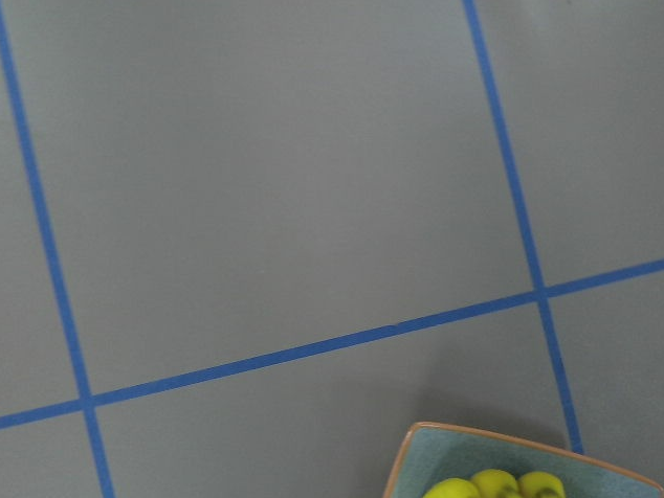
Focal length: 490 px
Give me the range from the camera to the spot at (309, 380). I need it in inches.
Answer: 16.8 in.
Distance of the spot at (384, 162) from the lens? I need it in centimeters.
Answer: 43.5 cm.
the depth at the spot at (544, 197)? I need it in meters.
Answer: 0.446 m.
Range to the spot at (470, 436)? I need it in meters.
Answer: 0.375 m.
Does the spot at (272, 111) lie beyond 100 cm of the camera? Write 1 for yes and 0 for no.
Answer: 0
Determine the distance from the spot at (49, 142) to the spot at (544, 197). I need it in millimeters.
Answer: 437 mm.
